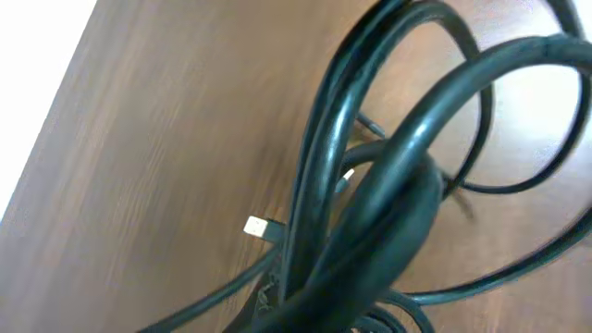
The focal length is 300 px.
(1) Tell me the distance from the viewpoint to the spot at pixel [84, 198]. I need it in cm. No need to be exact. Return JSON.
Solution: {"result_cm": 37}
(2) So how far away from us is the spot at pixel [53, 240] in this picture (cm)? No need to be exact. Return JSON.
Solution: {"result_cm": 37}
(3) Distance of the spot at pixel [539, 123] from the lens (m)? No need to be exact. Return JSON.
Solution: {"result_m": 0.23}
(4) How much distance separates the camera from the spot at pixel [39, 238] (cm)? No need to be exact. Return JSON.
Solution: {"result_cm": 38}
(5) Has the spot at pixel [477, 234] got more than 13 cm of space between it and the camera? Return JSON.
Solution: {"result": true}
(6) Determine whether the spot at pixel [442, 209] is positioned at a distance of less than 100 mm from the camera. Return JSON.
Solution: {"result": false}
